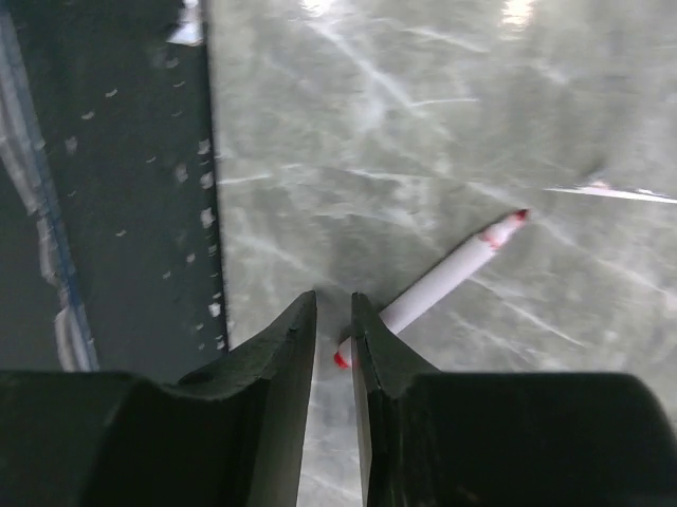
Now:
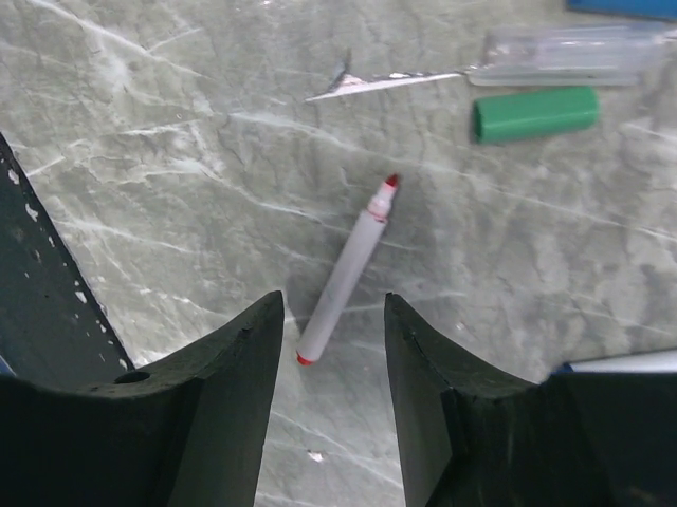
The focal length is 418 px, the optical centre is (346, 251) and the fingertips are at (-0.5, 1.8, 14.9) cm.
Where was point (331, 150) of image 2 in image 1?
[547, 239]
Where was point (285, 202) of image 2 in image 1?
[478, 273]
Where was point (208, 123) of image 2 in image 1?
[439, 183]
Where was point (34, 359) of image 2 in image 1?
[127, 358]
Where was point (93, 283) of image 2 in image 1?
[233, 300]
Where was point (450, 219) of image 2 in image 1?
[628, 325]
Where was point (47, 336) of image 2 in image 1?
[154, 339]
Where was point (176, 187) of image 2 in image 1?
[374, 232]
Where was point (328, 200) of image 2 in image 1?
[521, 281]
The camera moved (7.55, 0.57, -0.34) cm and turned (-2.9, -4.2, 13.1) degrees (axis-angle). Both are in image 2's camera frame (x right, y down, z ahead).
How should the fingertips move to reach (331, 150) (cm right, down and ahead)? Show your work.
Same point in image 1: (547, 239)
Lens distortion: small
Without the rotation = (547, 239) rotated by (2.9, 4.2, -13.1) degrees = (576, 166)
Shift in x = 576 - 331 = 245 px
Pixels from centre = 576 - 346 = 230 px
Depth = (focal length · move right - pixels from centre · move ahead) / shift = (418 · 7.55 - 230 · (-0.34)) / 245 = (3155.9 - (-78.2)) / 245 = 3234.1 / 245 = 13.2 cm
Right of the camera = (x - centre x) · depth / focal length = (331 - 346) · 13.2 / 418 = -0.5 cm
Down from the camera = (y - centre y) · depth / focal length = (150 - 251) · 13.2 / 418 = -3.2 cm
From the fingertips = (right, down, depth) - fingertips = (-0.5, -3.2, 13.2) - (-0.5, 1.8, 14.9) = (0.0, -5.0, -1.7) cm
Between the fingers? no
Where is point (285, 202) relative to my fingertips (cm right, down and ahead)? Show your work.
Same point in image 1: (478, 273)
Lens distortion: small
Without the rotation = (478, 273) rotated by (2.9, 4.2, -13.1) degrees = (512, 217)
Shift in x = 512 - 285 = 227 px
Pixels from centre = 512 - 346 = 166 px
Depth = (focal length · move right - pixels from centre · move ahead) / shift = (418 · 7.55 - 166 · (-0.34)) / 227 = (3155.9 - (-56.44)) / 227 = 3212.34 / 227 = 14.2 cm
Right of the camera = (x - centre x) · depth / focal length = (285 - 346) · 14.2 / 418 = -2.1 cm
Down from the camera = (y - centre y) · depth / focal length = (202 - 251) · 14.2 / 418 = -1.7 cm
From the fingertips = (right, down, depth) - fingertips = (-2.1, -1.7, 14.2) - (-0.5, 1.8, 14.9) = (-1.6, -3.5, -0.7) cm
Between the fingers? no
